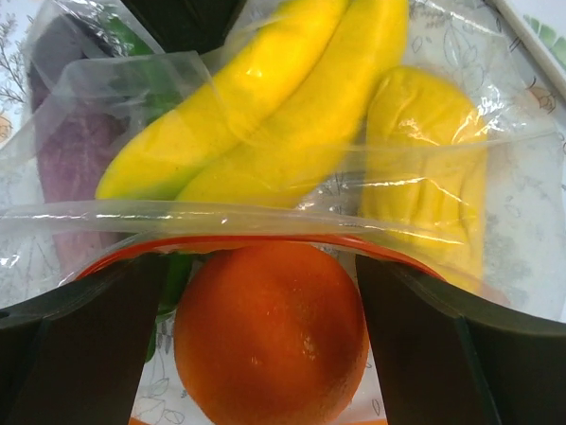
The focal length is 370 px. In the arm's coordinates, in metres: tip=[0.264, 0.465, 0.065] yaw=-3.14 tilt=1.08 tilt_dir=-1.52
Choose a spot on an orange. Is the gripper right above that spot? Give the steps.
Orange: pixel (273, 339)
Going straight down, the gripper lands at: (260, 249)
Offset right in the image ~ 0.007 m
Offset up in the image ~ -0.031 m
Image right, in the arm's axes = (cos(yaw), sin(yaw)) = (cos(-3.14), sin(-3.14)) = (-1.000, -0.002)
Image up, in the arm's axes = (-sin(yaw), cos(yaw)) = (0.002, -1.000)
Move = offset right * image right + offset up * image up = 0.007 * (-1.000, -0.002) + (-0.031) * (0.002, -1.000) = (-0.007, 0.031) m
New position = tip + move = (0.264, 0.465) + (-0.007, 0.031) = (0.257, 0.496) m
Distance to move = sqrt((-0.007)**2 + 0.031**2) = 0.032 m
Lined up (within 0.02 m)? 0.032 >= 0.02, so no
